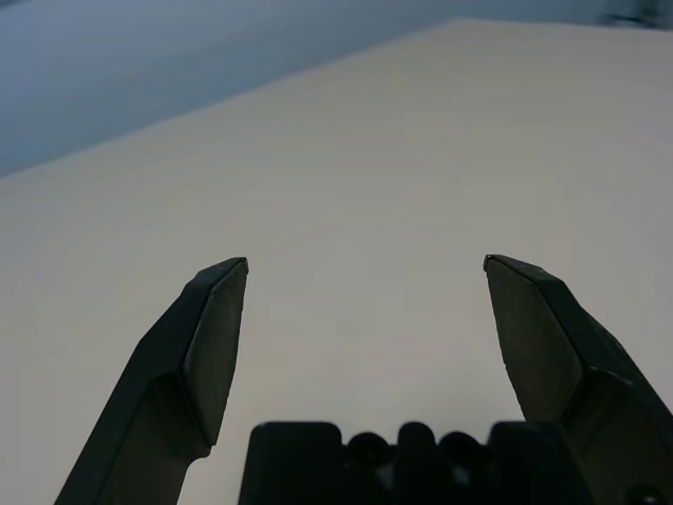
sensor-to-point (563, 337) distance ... 83 mm
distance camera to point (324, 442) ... 60 mm
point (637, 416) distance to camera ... 69 mm
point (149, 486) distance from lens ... 70 mm
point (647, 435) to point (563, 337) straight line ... 21 mm
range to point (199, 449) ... 87 mm
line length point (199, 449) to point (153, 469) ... 17 mm
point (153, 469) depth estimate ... 71 mm
